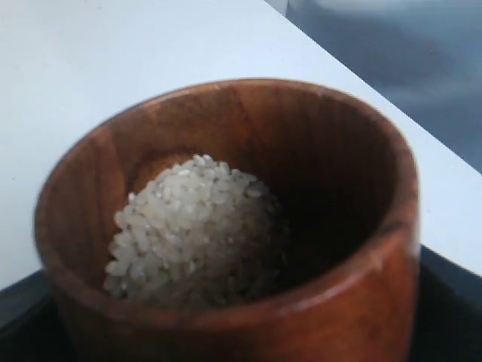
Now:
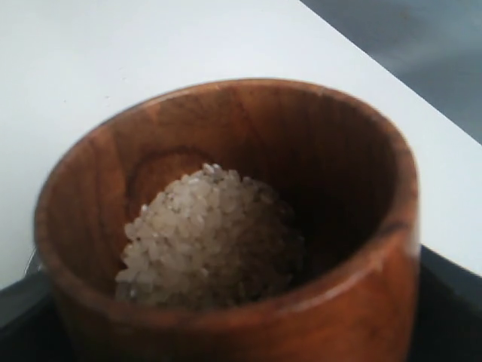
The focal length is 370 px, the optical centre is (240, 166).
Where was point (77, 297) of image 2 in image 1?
on the gripper
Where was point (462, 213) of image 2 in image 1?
out of view
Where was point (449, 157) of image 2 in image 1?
out of view
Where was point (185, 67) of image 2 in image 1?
hidden
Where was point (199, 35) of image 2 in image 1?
hidden
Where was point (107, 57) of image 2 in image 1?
hidden
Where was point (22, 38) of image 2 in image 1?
[50, 97]
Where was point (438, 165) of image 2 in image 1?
[473, 227]
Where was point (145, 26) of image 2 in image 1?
[168, 80]
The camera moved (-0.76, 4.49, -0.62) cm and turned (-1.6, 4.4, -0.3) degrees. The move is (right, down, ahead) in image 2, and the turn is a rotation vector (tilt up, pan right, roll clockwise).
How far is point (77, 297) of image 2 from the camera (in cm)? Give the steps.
In image 1: it moves with the camera, so can't triangulate
Depth by eye ~ 6.1 cm
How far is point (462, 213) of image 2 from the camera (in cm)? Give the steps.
In image 1: out of view, so can't triangulate
Depth by eye ~ 31.9 cm
